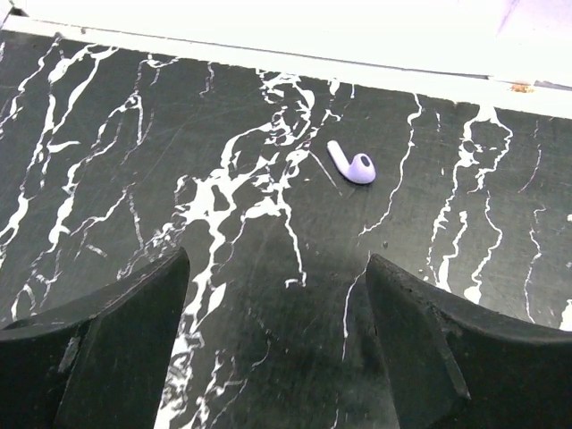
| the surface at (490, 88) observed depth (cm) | 20.4 |
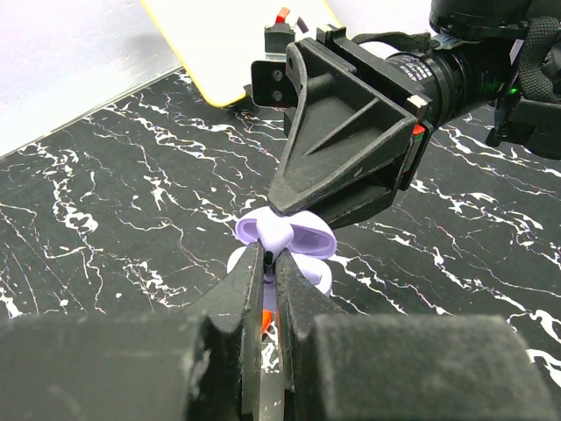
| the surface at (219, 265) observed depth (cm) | 33.9 |
